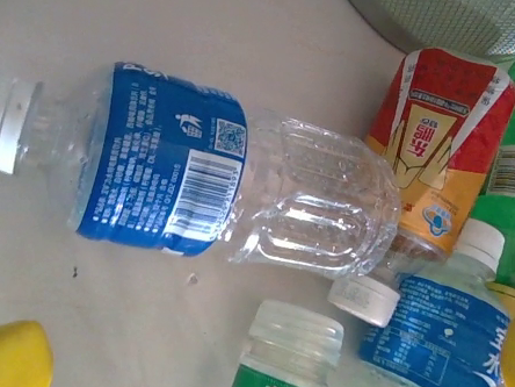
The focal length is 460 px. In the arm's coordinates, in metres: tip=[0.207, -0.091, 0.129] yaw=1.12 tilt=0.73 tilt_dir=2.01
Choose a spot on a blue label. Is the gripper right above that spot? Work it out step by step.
Blue label: pixel (167, 179)
Spot straight below the gripper: (142, 279)
Gap right in the image ≈ -0.007 m (measured in the arm's xy plane; from this camera angle, the point appears right of the landing spot)
Gap up in the image ≈ 0.038 m
Image right, in the arm's axes = (cos(yaw), sin(yaw)) = (cos(1.12), sin(1.12)) = (0.436, 0.900)
Image up, in the arm's axes = (-sin(yaw), cos(yaw)) = (-0.900, 0.436)
Move = gap right × image right + gap up × image up = -0.007 × (0.436, 0.900) + 0.038 × (-0.900, 0.436) = (-0.037, 0.010) m
New position = tip + move = (0.207, -0.091) + (-0.037, 0.010) = (0.170, -0.081) m
Length of the move = √((-0.037)² + 0.010²) = 0.038 m
Lined up (within 0.02 m)? 0.038 ≥ 0.02, so no
